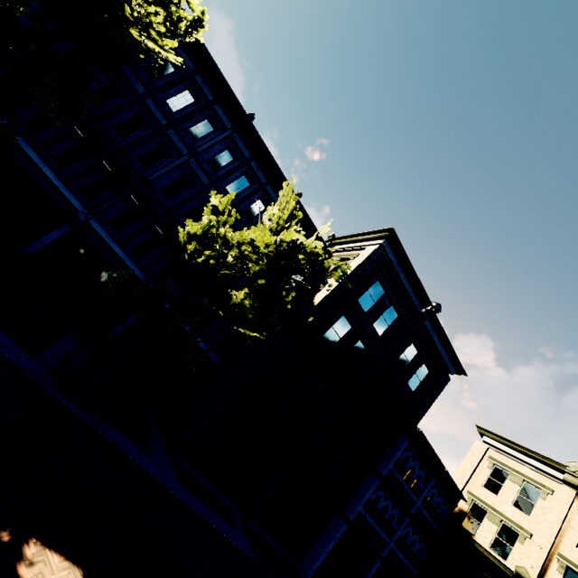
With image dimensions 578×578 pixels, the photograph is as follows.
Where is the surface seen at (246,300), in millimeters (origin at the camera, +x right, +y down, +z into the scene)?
(-1517, 399, 10219)

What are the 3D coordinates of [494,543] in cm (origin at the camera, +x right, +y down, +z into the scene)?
(1254, 1552, 1764)

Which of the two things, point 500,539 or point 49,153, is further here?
point 500,539

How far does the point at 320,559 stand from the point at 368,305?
13208mm

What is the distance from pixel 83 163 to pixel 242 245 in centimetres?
1051

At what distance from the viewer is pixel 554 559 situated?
15.8 m

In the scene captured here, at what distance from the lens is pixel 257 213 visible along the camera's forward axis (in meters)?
17.3

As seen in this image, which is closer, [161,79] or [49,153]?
[49,153]

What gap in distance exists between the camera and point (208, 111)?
1579cm

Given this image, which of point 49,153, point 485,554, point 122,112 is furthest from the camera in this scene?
point 485,554

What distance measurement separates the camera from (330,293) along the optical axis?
14672 millimetres

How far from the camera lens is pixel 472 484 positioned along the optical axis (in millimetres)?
20500

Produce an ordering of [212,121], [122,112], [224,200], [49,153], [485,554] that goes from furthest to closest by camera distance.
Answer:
[485,554] → [212,121] → [122,112] → [49,153] → [224,200]

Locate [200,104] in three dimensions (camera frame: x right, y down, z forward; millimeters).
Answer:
(-4754, -9970, 15602)

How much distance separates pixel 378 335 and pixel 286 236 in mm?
9841

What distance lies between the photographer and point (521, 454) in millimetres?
20078

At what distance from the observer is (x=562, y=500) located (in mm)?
17281

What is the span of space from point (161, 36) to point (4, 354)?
10343 millimetres

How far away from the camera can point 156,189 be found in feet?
48.6

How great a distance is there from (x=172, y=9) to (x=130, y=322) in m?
12.7

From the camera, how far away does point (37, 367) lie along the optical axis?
8.29 meters

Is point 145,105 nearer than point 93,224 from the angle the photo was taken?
No

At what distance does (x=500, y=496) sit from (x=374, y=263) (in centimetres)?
1811
